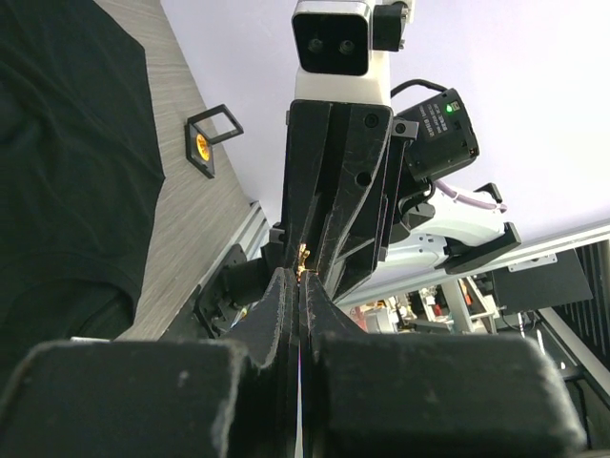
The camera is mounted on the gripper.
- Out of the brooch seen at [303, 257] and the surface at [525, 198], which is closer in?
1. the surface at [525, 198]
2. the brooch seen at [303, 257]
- 2.
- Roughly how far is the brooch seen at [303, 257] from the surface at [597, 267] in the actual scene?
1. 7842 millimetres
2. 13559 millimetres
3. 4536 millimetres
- 3.
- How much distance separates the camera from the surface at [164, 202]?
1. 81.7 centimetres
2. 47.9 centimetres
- 2.
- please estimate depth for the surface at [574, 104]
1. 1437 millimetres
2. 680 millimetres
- 2.
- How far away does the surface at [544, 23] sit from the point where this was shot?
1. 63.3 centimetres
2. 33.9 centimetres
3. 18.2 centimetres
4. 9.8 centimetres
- 1.
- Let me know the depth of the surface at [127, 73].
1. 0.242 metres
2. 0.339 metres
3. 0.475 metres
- 3.
